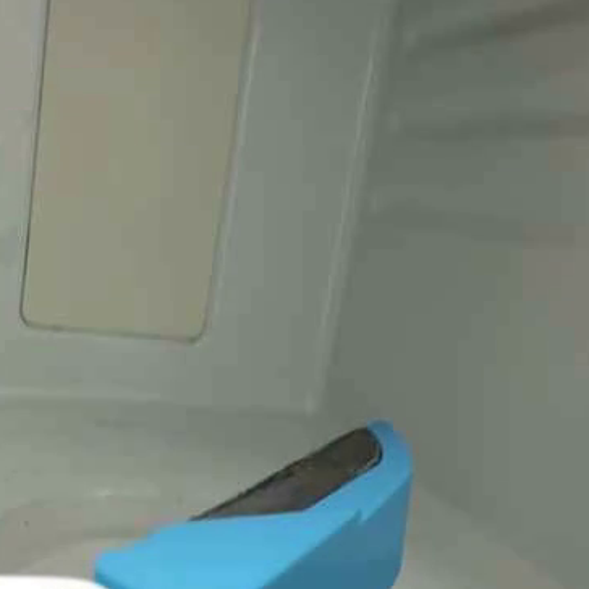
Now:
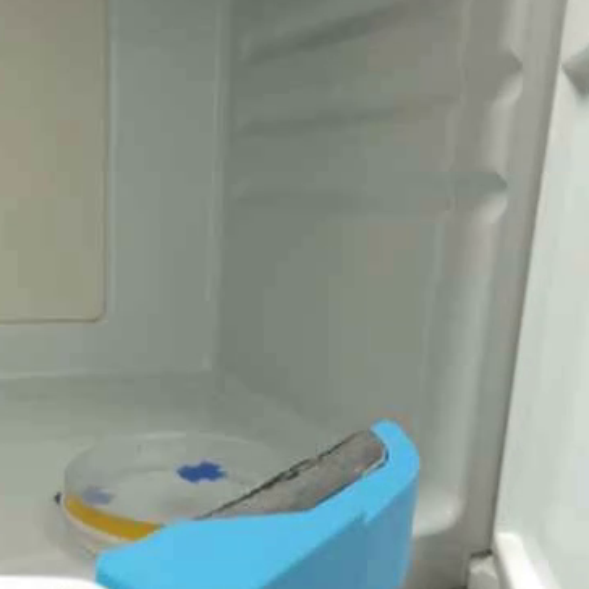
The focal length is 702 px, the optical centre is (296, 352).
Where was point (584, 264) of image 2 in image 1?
out of view
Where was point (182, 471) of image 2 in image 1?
hidden
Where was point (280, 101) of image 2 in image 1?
[452, 101]
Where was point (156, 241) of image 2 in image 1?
[273, 256]
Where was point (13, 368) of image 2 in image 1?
[95, 386]
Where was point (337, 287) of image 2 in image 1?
[509, 339]
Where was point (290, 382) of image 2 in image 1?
[422, 447]
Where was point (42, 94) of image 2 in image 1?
[168, 73]
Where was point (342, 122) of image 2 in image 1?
[544, 129]
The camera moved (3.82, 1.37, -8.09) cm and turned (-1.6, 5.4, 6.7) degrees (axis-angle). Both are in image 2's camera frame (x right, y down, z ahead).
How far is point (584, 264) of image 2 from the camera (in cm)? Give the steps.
Match in image 1: out of view, so can't triangulate
Estimated depth ≈ 21.5 cm
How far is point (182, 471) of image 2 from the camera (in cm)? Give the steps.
Match in image 1: hidden, so can't triangulate
Estimated depth ≈ 35.2 cm
